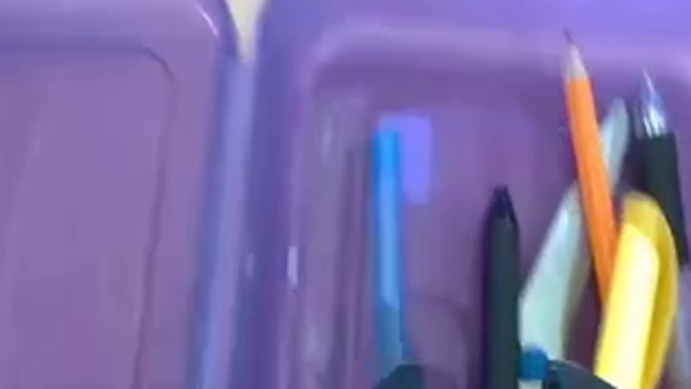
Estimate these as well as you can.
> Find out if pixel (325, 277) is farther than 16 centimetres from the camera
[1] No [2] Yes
[2] Yes
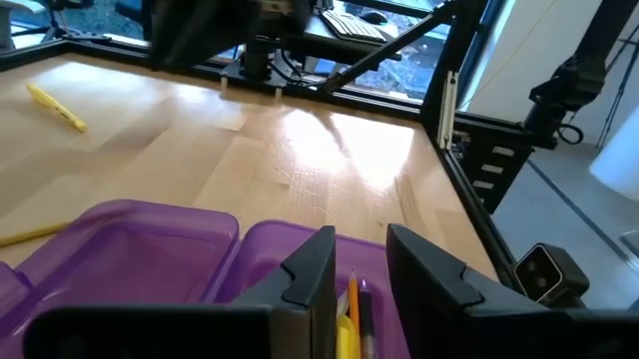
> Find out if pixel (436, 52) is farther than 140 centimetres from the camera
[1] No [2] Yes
[1] No
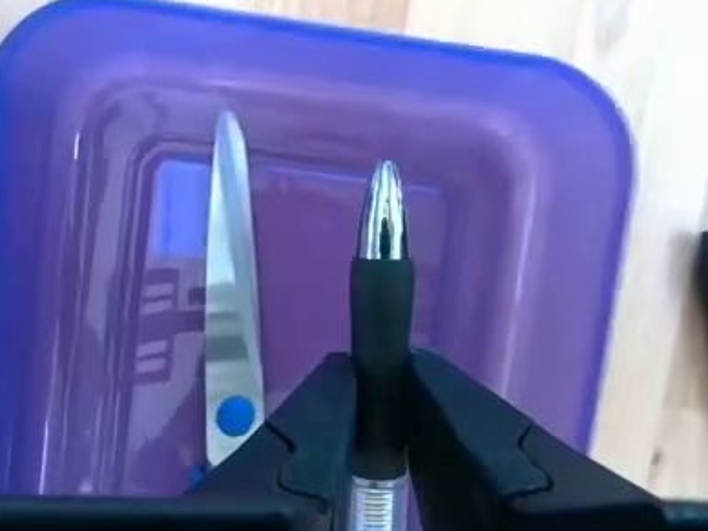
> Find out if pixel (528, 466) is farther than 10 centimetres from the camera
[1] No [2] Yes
[1] No
